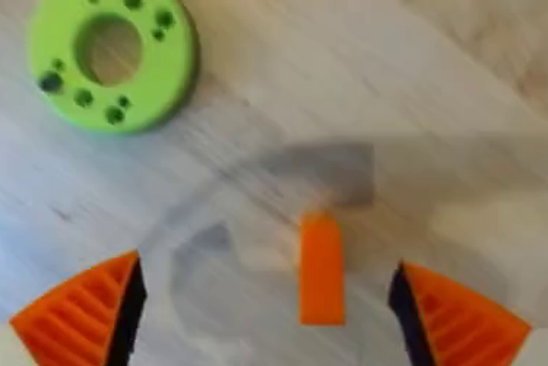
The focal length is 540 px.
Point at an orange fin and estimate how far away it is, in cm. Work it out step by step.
Position in the image: (320, 270)
Endpoints: (298, 269), (343, 268)
Span in the image = √((343 - 298)² + (269 - 268)²) = 45 px
True span ≈ 2.1 cm
Depth = focal length · true span / span in the image = 540 · 2.1 / 45 = 25.2 cm
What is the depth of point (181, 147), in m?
0.309
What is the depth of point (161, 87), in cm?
28.5
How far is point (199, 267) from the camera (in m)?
0.321
